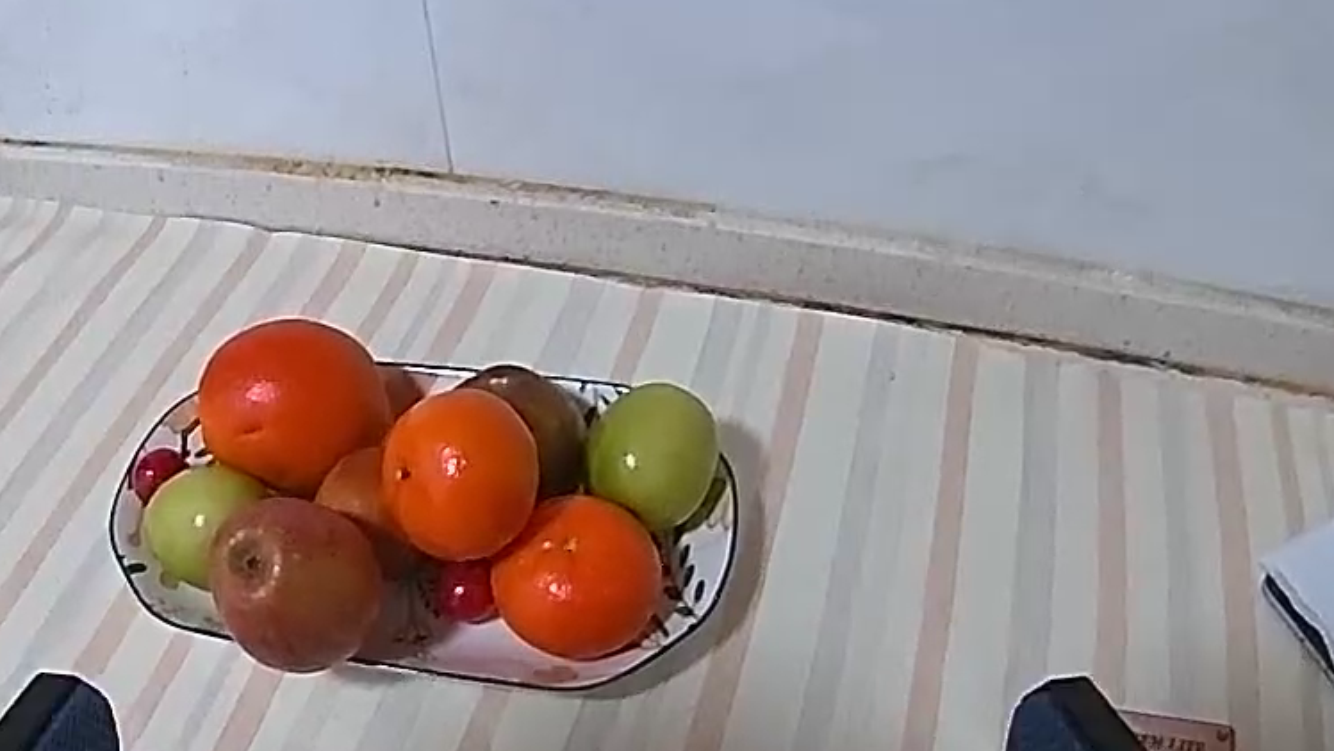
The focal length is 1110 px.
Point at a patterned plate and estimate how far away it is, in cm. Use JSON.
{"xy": [699, 559], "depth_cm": 44.5}
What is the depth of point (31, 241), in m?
0.674
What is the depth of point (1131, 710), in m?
0.396
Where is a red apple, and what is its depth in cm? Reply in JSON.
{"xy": [293, 575], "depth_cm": 37.3}
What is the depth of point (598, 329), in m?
0.576
